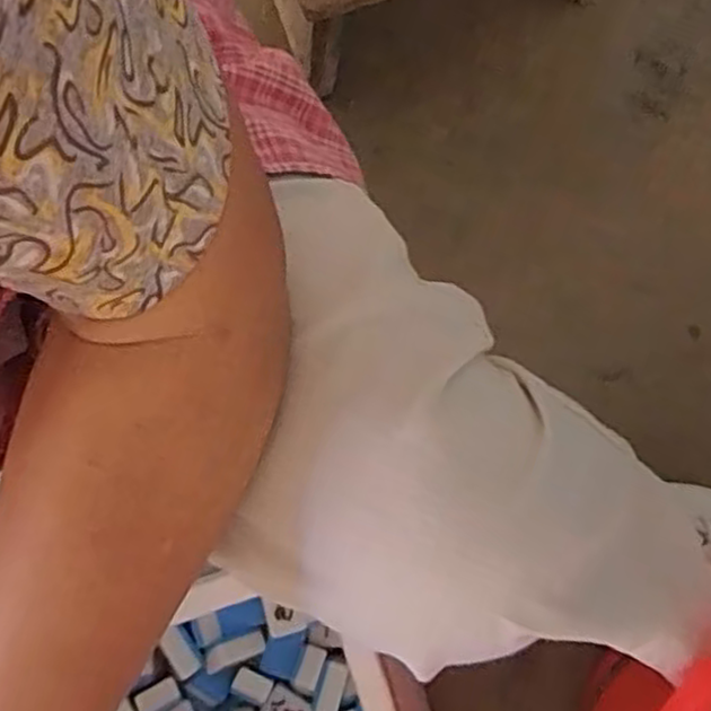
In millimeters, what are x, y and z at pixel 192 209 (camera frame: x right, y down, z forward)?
(-44, -41, 219)

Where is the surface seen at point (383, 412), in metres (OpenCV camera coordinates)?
(0.010, 0.019, 0.267)

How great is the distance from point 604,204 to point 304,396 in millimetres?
544

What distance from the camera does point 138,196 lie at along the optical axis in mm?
202

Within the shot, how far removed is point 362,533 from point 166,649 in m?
0.414

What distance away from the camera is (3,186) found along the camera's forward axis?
17.8 centimetres

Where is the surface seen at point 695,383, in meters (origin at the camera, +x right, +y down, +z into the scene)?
(0.323, 0.026, 0.698)

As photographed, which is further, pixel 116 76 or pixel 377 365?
pixel 377 365

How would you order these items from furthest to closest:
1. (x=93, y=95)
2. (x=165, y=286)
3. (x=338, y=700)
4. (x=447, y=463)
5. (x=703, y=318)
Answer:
(x=703, y=318) > (x=338, y=700) > (x=447, y=463) > (x=165, y=286) > (x=93, y=95)

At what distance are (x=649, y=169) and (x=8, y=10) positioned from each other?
2.254 feet

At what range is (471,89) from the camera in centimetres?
74.2

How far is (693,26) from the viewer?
0.747 m

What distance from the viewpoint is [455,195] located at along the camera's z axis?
749 mm

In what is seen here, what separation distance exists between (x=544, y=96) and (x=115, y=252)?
0.629 meters

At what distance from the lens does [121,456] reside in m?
0.243

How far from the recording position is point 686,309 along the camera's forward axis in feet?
2.310

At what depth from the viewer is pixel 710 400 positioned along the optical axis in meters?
0.693

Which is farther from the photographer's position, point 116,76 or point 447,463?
point 447,463

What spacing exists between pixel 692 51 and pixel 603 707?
2.030 ft

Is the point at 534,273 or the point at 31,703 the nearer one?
the point at 31,703

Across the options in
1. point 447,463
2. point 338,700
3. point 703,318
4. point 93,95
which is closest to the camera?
point 93,95

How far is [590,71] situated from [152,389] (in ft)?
2.144

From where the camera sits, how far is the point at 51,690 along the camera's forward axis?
249 mm
